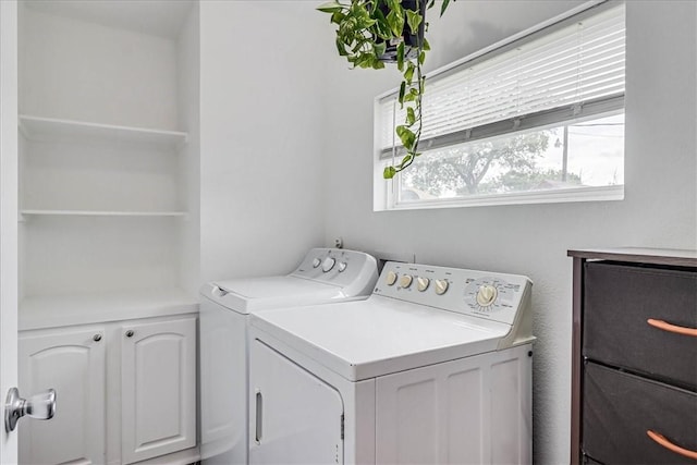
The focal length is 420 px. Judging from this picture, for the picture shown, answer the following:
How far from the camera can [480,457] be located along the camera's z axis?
1196 millimetres

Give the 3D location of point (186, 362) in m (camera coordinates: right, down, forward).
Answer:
(-0.83, 0.67, 2.18)

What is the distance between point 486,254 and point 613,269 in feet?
2.18

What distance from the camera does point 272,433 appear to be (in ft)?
4.46

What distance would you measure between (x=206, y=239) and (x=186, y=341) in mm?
537

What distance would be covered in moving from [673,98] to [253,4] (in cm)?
211

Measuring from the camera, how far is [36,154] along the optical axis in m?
2.41

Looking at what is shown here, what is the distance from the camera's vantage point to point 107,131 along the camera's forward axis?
7.70 feet

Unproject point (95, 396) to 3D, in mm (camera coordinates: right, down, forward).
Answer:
(-1180, 766, 1976)

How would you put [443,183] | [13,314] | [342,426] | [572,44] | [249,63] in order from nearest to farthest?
[13,314]
[342,426]
[572,44]
[443,183]
[249,63]

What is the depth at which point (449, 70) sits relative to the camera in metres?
1.80

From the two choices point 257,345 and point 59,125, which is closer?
point 257,345

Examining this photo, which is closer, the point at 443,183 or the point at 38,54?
the point at 443,183

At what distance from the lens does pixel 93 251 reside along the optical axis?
2.57 metres

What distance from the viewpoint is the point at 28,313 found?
6.39ft

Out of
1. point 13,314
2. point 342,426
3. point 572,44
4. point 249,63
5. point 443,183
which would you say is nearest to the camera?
point 13,314

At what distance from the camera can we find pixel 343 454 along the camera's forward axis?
39.6 inches

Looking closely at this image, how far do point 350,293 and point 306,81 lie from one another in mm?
1402

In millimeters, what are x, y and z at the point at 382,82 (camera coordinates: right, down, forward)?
(174, -760, 2145)

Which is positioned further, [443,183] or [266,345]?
[443,183]

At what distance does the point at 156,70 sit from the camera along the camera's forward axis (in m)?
2.75

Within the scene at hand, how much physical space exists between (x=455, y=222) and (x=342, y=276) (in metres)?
0.62

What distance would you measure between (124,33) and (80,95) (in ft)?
1.59
